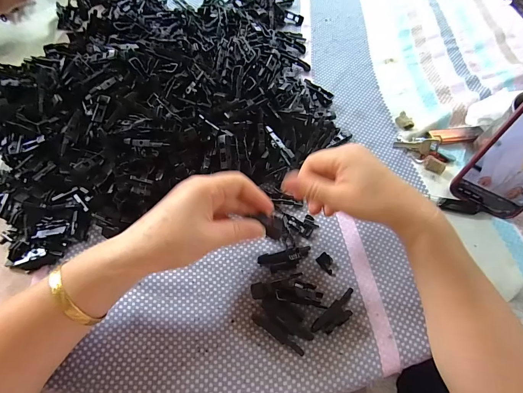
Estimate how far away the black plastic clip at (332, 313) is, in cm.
28.3
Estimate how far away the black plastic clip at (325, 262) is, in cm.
31.3
